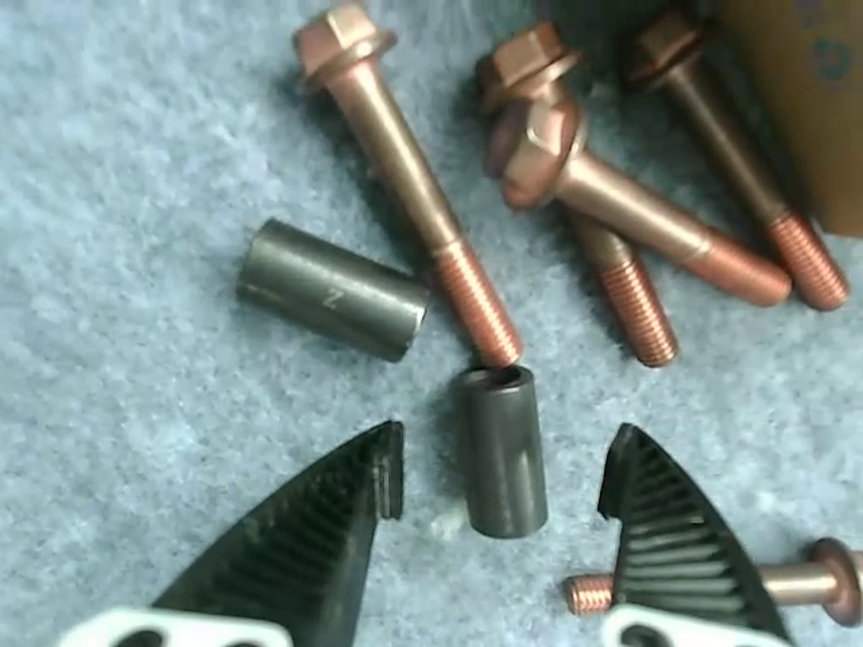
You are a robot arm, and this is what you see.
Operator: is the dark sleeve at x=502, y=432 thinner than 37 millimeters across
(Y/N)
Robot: Y
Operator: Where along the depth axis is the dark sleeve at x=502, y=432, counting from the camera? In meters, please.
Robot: 0.12
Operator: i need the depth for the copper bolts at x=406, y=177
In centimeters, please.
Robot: 11
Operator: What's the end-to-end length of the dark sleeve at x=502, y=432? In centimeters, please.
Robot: 4
